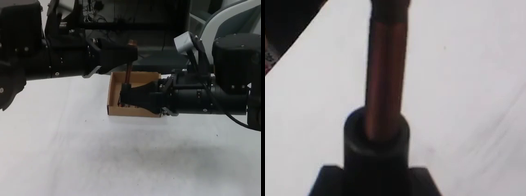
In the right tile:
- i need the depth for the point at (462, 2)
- around 47.7 cm
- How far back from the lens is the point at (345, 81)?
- around 52.1 cm
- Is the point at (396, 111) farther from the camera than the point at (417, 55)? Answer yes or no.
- no
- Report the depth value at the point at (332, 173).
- around 11.2 cm
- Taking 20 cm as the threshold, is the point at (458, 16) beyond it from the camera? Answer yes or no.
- yes
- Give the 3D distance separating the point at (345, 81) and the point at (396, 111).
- around 42.0 cm
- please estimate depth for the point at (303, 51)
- around 61.4 cm
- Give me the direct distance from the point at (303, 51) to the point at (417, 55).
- around 20.6 cm
